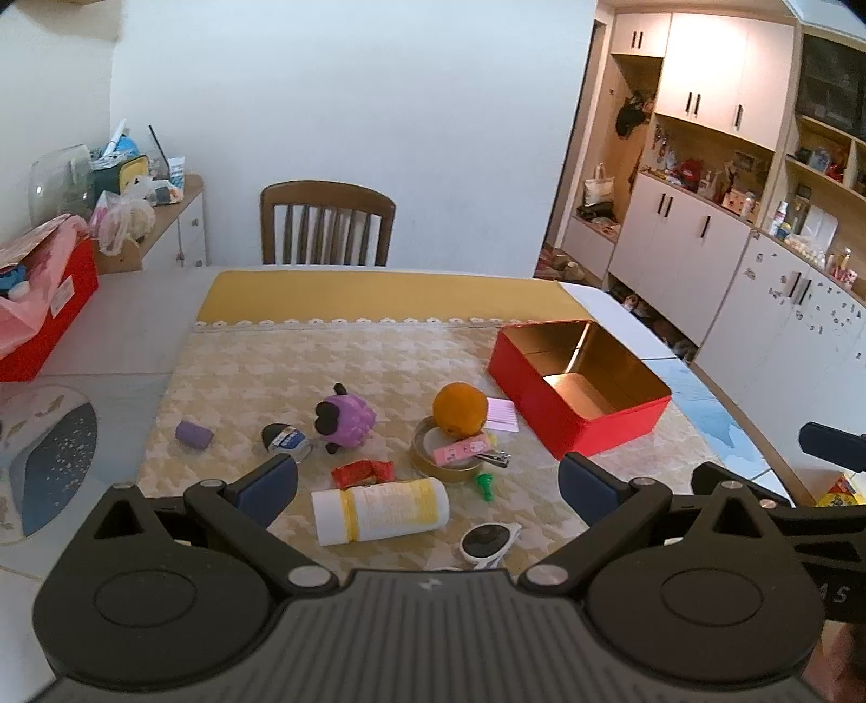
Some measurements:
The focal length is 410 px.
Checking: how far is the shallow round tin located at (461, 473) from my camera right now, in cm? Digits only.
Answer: 36.2
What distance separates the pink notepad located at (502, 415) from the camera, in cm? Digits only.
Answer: 46.1
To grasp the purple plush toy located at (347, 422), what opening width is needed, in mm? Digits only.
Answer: 55
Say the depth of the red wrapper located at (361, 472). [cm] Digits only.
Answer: 34.9
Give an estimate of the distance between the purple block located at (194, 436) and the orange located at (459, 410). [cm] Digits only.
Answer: 26.2
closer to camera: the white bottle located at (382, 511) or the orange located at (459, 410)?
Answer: white bottle
